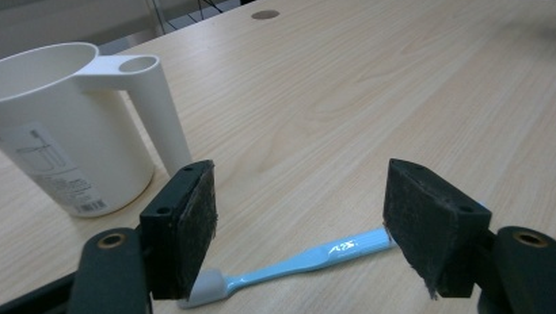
Input: Which one is farther, camera-wise: point (339, 171) or point (435, 35)?
a. point (435, 35)
b. point (339, 171)
Output: a
Input: Need the farther of point (92, 117) and point (48, 25) from the camera.
a. point (48, 25)
b. point (92, 117)
Output: a
Input: distance camera point (19, 221)
a. 430 millimetres
b. 204 millimetres
c. 97 millimetres
Output: b
Input: Estimate the distance between the camera and point (132, 168).
a. 808 millimetres
b. 198 millimetres
c. 98 millimetres
d. 400 millimetres
Output: b
Input: How far apart are point (435, 35) and point (92, 117) in real space, point to point?
a. 641 millimetres
b. 245 millimetres
c. 1038 millimetres
d. 396 millimetres
Output: d
Input: How much distance lies between point (19, 221) and point (132, 168), point to point?
a. 666 millimetres
b. 344 millimetres
c. 177 millimetres
d. 92 millimetres
Output: d
Input: Estimate the distance between the camera and point (172, 23).
a. 1664 millimetres
b. 353 millimetres
c. 3615 millimetres
d. 766 millimetres
Output: a
